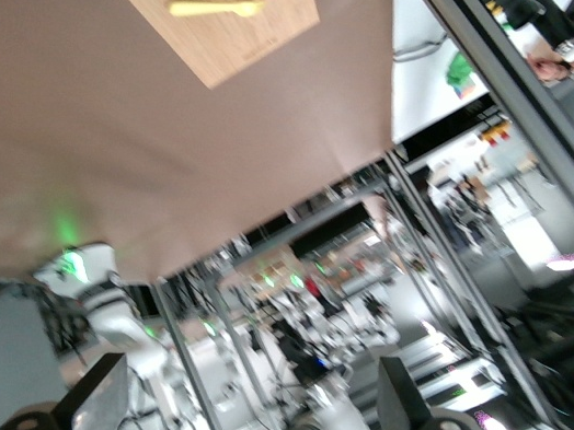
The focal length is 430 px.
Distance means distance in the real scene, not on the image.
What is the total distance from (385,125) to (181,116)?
85.9cm

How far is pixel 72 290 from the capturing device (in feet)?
3.901

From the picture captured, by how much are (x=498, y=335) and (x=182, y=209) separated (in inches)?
47.52

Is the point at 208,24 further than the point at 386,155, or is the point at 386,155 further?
the point at 386,155

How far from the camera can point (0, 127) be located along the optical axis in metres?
0.654

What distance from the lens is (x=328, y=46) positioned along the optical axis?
0.885 m

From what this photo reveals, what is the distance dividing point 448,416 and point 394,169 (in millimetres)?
1817

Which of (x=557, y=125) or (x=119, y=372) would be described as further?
(x=557, y=125)

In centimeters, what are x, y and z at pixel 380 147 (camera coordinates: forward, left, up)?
(170.3, -37.3, 27.1)

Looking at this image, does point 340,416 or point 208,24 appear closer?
point 208,24

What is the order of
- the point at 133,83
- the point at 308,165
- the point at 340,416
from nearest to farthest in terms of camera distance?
the point at 133,83
the point at 340,416
the point at 308,165

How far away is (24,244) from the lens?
3.366 feet

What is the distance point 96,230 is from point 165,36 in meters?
0.687

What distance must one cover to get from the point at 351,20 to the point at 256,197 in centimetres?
79.8

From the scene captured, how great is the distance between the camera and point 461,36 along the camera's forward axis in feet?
1.791

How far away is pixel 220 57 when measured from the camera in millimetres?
739

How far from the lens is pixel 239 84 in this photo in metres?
0.860

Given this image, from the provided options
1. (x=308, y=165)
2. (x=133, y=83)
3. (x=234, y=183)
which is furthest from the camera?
(x=308, y=165)

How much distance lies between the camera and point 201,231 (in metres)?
1.584

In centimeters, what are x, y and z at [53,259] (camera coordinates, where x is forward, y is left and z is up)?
(117.2, 65.5, -12.6)

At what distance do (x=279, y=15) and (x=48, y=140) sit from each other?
0.454 meters

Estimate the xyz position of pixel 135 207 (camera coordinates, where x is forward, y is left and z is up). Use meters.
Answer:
(1.132, 0.407, 0.020)

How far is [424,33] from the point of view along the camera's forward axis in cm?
104.0
